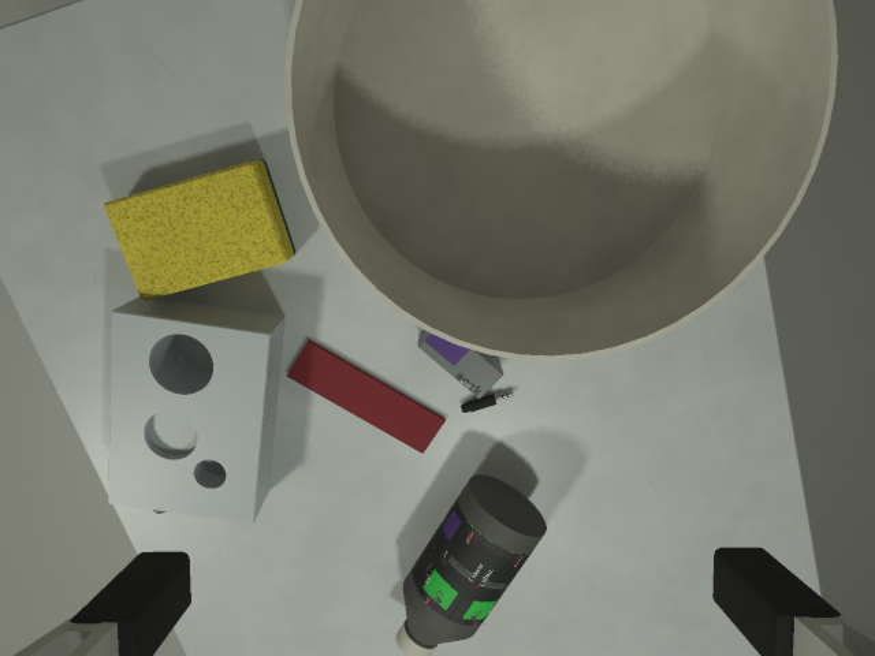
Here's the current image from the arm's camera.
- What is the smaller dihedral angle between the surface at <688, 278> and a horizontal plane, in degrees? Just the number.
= 90
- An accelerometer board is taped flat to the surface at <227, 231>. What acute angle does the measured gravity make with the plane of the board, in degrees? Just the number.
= 90
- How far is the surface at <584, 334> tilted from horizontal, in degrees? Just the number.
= 90
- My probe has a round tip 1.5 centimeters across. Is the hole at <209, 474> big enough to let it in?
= Yes
